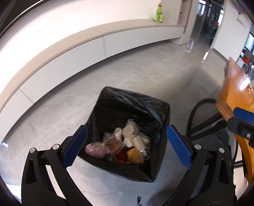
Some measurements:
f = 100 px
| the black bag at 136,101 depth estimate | 16.9 inches |
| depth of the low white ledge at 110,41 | 22.6 inches |
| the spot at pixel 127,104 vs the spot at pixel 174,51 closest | the spot at pixel 127,104 |
